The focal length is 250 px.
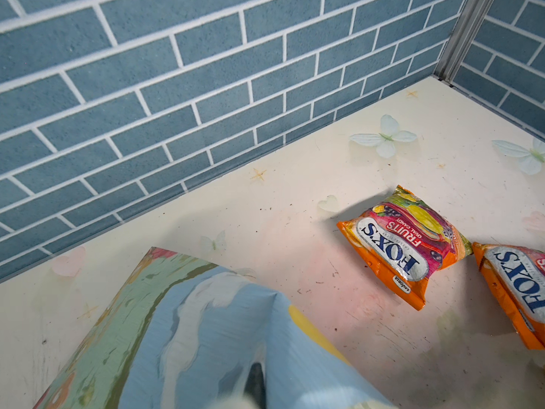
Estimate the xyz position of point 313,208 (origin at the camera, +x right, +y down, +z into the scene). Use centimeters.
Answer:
(6.6, 0.8, 41.7)

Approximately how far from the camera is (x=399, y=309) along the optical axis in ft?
1.050

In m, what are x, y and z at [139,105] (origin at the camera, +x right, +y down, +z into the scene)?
(-0.177, -0.121, 0.341)

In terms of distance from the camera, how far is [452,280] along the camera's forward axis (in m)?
0.338

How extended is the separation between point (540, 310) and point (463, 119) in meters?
0.375

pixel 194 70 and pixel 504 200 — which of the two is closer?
pixel 194 70

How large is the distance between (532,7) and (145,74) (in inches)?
25.76

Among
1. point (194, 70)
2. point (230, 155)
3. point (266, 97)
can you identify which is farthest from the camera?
point (230, 155)

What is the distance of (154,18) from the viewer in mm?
294

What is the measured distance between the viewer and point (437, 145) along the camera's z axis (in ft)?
1.583

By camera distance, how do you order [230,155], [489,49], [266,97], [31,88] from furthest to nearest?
1. [489,49]
2. [230,155]
3. [266,97]
4. [31,88]

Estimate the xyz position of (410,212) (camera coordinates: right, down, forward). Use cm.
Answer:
(18.7, 1.2, 34.9)

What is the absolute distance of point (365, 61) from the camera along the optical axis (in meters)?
0.505

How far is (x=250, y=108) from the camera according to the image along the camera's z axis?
43.5cm

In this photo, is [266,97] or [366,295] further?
[266,97]

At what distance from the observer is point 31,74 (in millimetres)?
268

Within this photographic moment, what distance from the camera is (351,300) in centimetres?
32.9

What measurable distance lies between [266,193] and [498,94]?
549 mm

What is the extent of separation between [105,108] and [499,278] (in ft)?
1.703

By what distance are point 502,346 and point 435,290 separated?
0.084m

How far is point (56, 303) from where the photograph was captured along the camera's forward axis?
0.346m

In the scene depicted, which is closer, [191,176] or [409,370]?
[409,370]

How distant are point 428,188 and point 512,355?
0.233 meters
